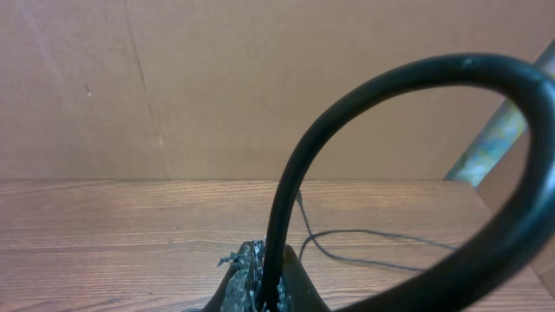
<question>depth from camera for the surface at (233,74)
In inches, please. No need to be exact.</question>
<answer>19 inches</answer>
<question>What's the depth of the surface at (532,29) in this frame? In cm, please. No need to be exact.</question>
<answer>46 centimetres</answer>
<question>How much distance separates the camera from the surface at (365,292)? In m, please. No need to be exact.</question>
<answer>0.49 metres</answer>
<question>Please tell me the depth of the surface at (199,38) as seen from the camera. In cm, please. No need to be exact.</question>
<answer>44 centimetres</answer>
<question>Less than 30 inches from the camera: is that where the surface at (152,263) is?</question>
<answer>yes</answer>
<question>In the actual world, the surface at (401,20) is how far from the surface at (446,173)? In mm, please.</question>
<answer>428 millimetres</answer>
